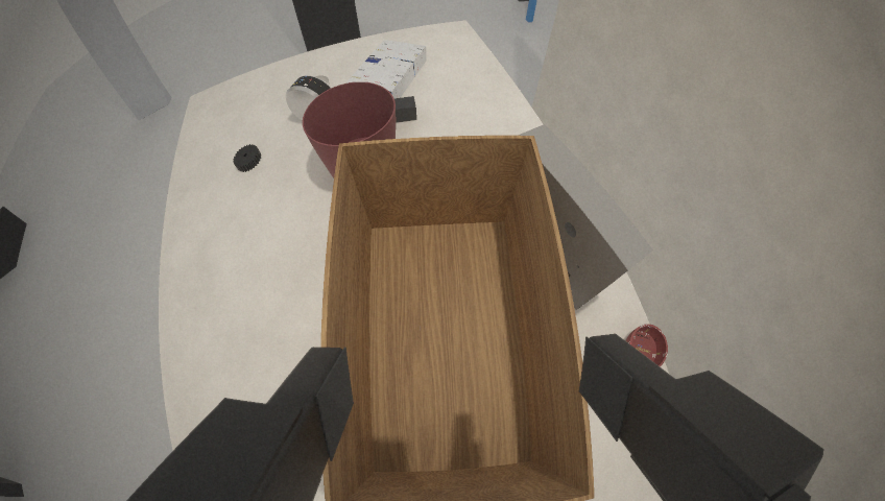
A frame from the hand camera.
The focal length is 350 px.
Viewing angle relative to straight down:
25 degrees
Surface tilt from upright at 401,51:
90 degrees
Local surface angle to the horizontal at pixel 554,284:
90 degrees
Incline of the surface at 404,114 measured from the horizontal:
89 degrees
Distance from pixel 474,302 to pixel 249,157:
41.1 cm
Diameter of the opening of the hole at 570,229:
1.7 cm
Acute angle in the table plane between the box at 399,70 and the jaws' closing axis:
68 degrees
